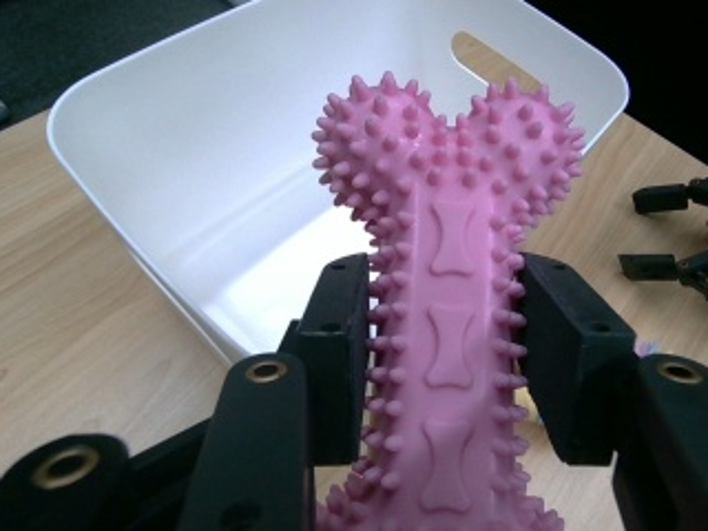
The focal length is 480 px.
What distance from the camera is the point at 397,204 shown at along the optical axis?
0.316 feet

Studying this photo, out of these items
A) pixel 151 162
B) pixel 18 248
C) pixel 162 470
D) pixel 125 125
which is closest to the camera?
pixel 162 470

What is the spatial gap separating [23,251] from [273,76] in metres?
0.207

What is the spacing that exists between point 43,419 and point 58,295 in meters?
0.080

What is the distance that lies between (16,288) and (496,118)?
34.2 centimetres

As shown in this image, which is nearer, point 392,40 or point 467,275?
point 467,275

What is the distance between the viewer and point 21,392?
29.8 centimetres

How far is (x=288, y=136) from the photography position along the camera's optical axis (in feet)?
1.148

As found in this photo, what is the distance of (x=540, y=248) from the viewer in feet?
1.228

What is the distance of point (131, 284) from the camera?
1.105 ft

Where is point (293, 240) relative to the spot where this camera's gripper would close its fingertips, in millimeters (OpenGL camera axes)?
(-63, 26, -243)

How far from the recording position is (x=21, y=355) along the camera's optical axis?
1.013 feet

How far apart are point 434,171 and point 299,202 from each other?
0.921 feet

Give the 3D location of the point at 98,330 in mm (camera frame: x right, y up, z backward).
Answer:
(-162, -41, -319)

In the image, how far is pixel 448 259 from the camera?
8.9 cm

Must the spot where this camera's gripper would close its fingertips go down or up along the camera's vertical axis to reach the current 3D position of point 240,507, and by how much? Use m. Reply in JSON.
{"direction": "down", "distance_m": 0.016}

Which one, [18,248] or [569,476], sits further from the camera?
[18,248]

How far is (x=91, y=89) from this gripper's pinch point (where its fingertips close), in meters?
0.196

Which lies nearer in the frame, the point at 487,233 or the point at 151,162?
the point at 487,233

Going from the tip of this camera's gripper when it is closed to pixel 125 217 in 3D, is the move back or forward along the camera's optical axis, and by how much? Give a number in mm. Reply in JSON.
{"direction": "forward", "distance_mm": 161}

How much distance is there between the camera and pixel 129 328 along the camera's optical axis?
1.054ft

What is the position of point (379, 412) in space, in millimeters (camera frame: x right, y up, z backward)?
(4, -25, -81)

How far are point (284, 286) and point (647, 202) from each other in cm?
30.5

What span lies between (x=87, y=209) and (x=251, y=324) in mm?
153

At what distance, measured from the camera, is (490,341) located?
0.084m

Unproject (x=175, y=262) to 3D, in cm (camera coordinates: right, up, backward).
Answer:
(-11.8, 0.2, -33.1)

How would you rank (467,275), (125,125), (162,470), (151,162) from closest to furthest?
1. (162,470)
2. (467,275)
3. (125,125)
4. (151,162)
